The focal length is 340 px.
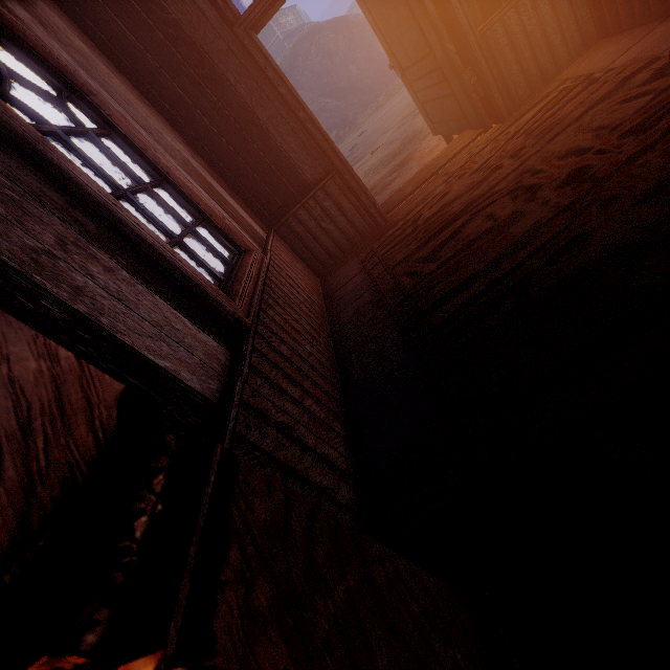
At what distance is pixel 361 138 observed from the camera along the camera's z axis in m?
18.2

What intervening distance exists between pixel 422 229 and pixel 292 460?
100 inches

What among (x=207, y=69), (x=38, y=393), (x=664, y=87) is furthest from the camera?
(x=207, y=69)

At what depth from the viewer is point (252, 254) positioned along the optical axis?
8.46ft

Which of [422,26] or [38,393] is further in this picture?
[422,26]

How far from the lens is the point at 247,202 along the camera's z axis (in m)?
3.78

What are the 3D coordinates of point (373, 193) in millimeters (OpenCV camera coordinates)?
(1044, -3877, 9156)

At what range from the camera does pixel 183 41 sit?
3.05 m

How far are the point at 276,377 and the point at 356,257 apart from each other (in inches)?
100

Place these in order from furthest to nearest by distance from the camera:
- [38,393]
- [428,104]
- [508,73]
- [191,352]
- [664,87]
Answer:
[428,104], [508,73], [664,87], [191,352], [38,393]

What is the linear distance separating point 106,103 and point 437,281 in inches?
96.2

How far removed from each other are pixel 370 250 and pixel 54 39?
9.65ft

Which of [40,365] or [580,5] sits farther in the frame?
[580,5]

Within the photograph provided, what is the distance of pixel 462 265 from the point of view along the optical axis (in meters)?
2.32

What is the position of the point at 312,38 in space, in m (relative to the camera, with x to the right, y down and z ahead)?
(-2.09, -27.60, 31.16)

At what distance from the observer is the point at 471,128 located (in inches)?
157

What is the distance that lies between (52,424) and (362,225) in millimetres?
3955

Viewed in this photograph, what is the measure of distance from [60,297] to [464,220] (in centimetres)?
268

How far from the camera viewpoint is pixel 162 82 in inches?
125

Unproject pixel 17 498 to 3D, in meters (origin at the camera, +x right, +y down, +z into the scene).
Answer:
(-0.29, 0.15, 0.30)

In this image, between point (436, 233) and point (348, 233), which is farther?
point (348, 233)

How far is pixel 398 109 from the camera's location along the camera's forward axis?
16297 millimetres

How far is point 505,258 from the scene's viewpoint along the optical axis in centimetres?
206
